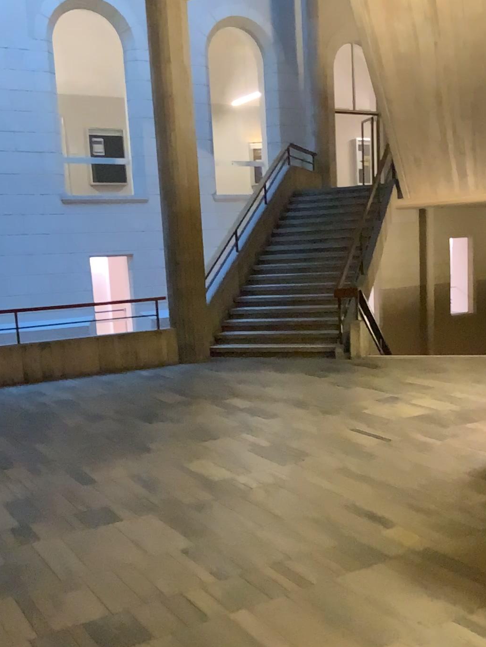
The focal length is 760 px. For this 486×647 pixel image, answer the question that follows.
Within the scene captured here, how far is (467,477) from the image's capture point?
473 cm

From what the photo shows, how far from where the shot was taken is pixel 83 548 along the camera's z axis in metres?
3.92

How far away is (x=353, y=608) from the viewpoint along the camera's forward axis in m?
3.13

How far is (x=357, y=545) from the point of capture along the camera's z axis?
12.4ft

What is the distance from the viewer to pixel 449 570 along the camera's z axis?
3439mm

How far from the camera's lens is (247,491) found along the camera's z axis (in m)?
4.69

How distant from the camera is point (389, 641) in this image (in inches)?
112

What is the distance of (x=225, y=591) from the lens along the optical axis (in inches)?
132
